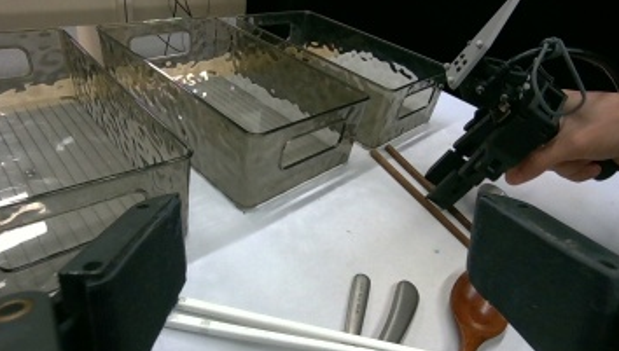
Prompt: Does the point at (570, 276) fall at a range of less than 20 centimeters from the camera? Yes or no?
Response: Yes.

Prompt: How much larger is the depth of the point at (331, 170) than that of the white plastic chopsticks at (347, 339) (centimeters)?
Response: 16.2 centimeters.

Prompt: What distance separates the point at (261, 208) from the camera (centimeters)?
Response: 32.8 centimeters.

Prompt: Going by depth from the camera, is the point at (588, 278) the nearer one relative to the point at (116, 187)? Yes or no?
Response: Yes.

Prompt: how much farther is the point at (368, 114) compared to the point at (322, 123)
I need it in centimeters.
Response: 9.5 centimeters.

